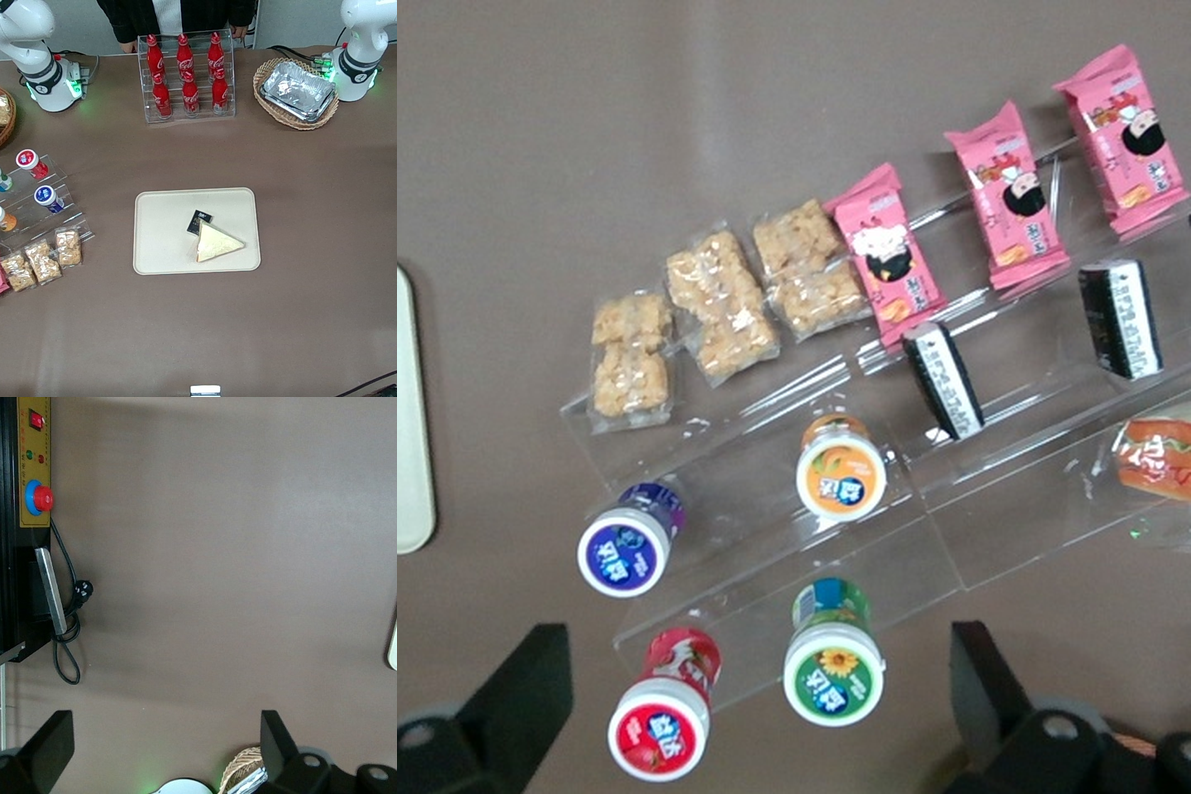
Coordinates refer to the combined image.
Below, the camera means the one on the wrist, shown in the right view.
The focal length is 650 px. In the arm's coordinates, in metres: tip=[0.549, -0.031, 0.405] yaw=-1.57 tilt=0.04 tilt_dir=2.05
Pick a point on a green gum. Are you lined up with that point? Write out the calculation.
Green gum: pixel (834, 663)
Going straight down, the gripper lands at: (816, 396)
Offset right in the image: about 0.015 m
Offset up in the image: about -0.116 m
Image right, in the arm's axes = (cos(yaw), sin(yaw)) = (cos(-1.57), sin(-1.57)) = (0.001, -1.000)
Image up, in the arm's axes = (-sin(yaw), cos(yaw)) = (1.000, 0.001)
Move = offset right * image right + offset up * image up = 0.015 * (0.001, -1.000) + (-0.116) * (1.000, 0.001) = (-0.116, -0.015) m
Goal = tip + move = (0.549, -0.031) + (-0.116, -0.015) = (0.433, -0.046) m
Distance to move = sqrt((-0.116)^2 + (-0.015)^2) = 0.117 m
Lined up (within 0.02 m)? 0.117 >= 0.02, so no
